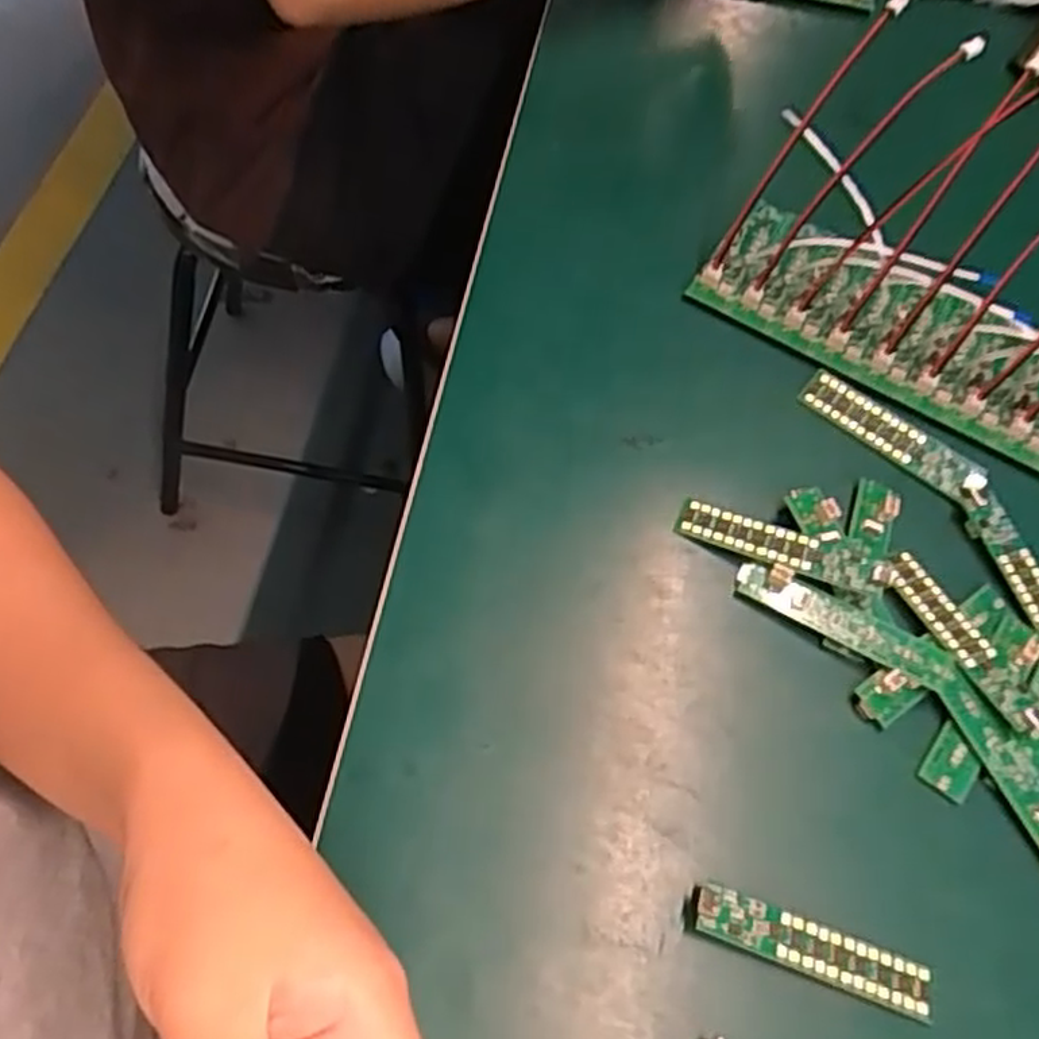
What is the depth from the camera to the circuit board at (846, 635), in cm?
36.1
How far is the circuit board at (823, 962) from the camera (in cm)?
30.6
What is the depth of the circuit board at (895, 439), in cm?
40.4
